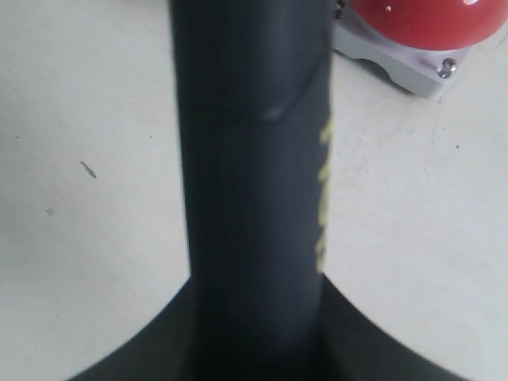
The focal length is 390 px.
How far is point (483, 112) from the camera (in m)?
0.24
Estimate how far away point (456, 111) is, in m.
0.24
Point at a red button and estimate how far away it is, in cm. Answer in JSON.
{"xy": [422, 24], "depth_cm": 20.4}
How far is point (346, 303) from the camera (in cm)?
8.8
